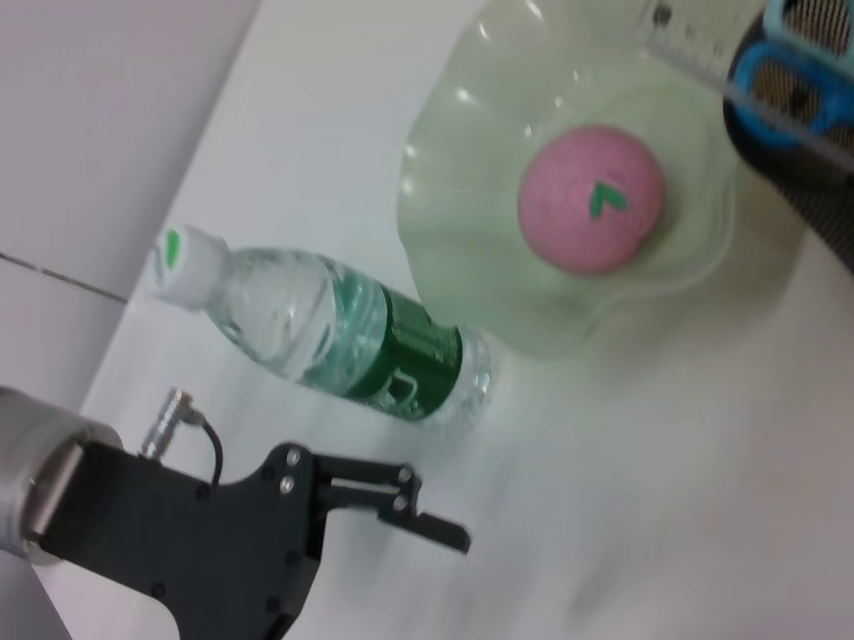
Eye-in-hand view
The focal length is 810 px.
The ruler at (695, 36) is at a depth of 23.9 centimetres.
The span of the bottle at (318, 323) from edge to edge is 5.7 centimetres.
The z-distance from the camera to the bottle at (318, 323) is 35.2 centimetres.
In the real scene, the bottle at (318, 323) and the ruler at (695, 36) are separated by 19.0 centimetres, point to point.
